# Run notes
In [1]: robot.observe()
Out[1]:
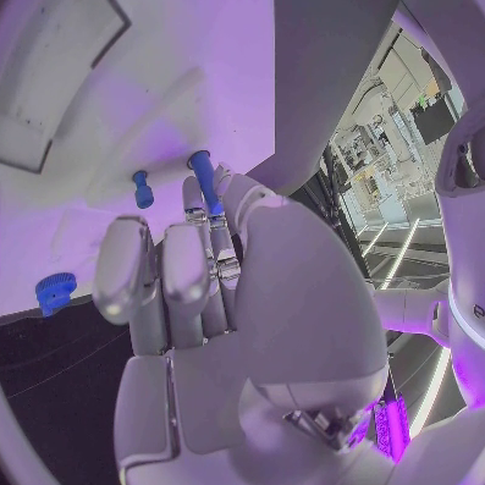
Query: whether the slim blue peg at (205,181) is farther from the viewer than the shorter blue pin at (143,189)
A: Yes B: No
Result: A
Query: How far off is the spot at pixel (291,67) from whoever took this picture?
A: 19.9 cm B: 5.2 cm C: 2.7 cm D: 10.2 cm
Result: D
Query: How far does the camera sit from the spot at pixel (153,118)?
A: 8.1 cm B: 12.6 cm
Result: A
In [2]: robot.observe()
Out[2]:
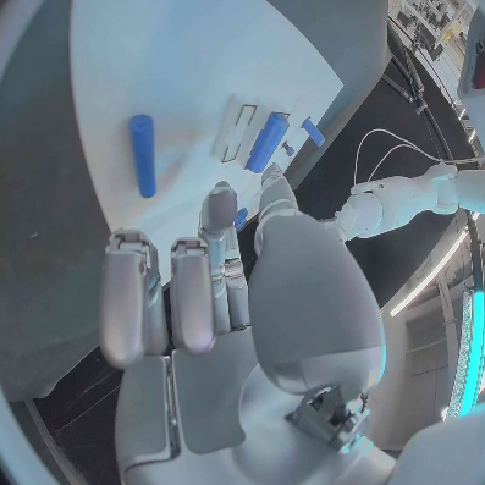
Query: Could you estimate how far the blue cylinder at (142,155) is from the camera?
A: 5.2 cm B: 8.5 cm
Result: B
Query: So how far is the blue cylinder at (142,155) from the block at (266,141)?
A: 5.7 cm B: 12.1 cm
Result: B
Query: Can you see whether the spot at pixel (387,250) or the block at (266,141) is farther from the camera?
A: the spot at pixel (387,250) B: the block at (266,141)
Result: A
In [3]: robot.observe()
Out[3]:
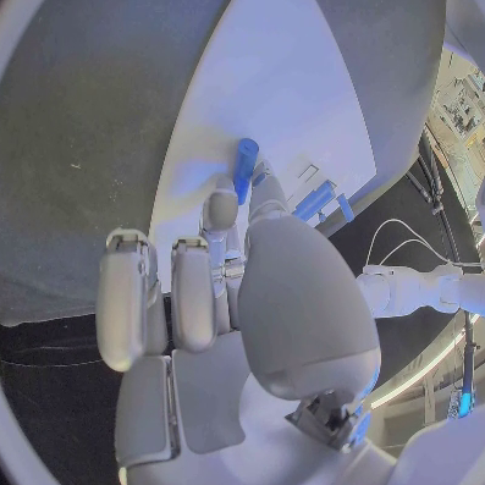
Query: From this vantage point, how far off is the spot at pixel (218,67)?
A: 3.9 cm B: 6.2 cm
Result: B
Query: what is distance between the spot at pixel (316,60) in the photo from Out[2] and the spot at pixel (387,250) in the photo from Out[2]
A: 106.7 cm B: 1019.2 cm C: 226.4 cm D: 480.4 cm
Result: A
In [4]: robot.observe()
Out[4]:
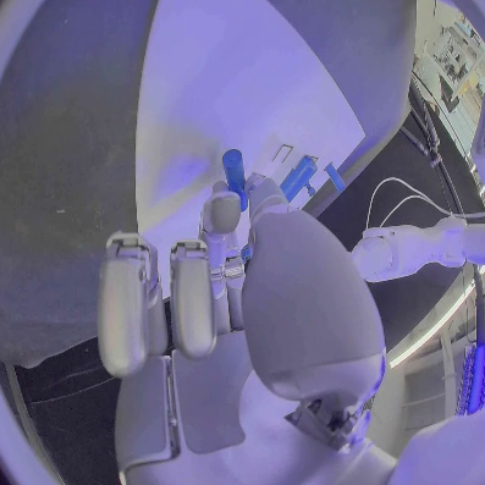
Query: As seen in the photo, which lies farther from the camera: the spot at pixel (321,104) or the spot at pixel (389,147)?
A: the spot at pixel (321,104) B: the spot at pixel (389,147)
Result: B
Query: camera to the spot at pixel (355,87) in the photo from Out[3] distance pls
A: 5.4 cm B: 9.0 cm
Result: B
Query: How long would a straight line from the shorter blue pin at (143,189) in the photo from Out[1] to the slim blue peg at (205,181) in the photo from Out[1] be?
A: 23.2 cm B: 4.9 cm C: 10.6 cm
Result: B
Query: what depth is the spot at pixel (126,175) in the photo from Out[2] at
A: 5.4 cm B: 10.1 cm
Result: B
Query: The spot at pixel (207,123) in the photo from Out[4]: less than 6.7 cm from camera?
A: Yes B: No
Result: B
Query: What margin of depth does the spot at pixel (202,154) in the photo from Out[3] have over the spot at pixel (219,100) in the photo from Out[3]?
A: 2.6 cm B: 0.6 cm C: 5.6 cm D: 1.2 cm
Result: A
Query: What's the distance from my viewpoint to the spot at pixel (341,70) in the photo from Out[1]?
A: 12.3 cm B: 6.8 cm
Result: A
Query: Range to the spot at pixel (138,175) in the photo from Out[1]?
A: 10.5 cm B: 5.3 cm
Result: A
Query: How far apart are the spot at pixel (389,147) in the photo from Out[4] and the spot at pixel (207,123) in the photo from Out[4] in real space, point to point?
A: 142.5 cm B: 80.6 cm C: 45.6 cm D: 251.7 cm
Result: B
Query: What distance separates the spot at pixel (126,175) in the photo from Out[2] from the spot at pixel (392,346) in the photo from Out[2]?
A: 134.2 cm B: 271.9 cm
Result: B
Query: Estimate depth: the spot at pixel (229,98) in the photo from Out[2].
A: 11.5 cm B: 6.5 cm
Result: A
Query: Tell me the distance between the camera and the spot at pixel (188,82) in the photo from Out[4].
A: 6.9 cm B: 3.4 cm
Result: A
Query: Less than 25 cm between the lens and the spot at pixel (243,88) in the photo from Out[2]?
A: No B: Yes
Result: B
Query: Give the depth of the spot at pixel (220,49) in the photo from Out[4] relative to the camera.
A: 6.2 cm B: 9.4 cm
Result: A
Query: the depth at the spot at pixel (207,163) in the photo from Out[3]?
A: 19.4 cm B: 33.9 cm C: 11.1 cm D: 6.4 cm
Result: C
